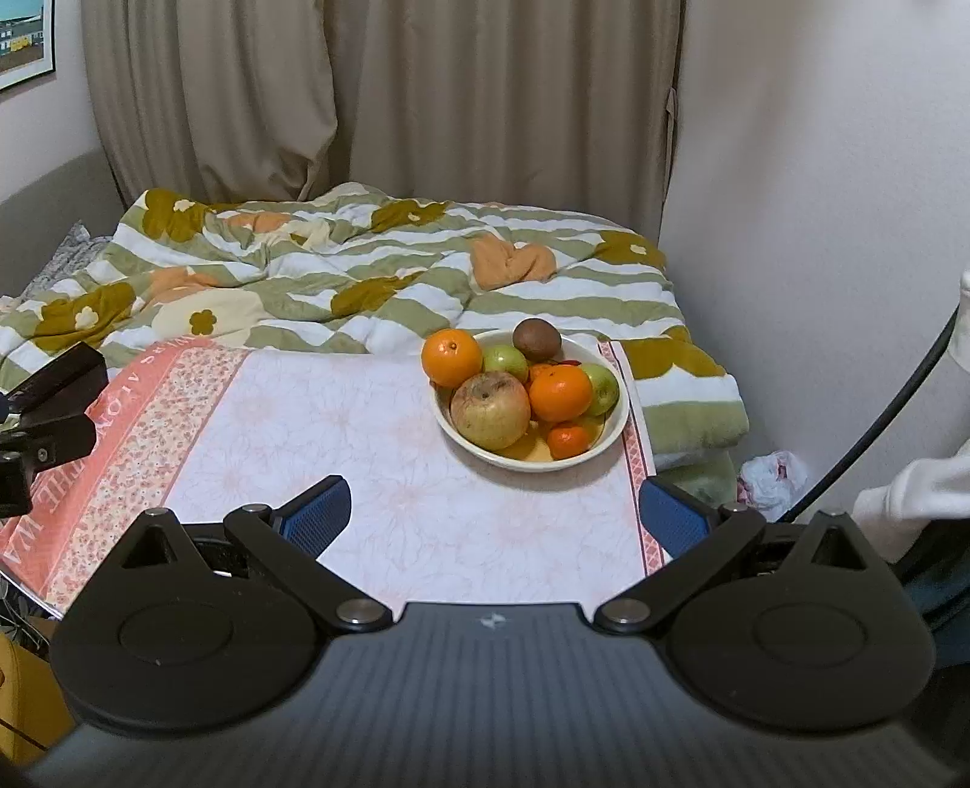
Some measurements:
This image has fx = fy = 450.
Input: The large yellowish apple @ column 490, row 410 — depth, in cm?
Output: 38.5 cm
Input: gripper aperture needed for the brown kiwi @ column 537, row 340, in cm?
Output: 5.4 cm
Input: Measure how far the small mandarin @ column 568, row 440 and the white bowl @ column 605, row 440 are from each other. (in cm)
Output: 3.4 cm
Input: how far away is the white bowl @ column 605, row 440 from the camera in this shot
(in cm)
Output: 40.1 cm
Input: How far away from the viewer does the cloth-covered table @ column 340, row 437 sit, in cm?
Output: 43.4 cm
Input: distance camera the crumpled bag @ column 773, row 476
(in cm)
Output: 71.8 cm
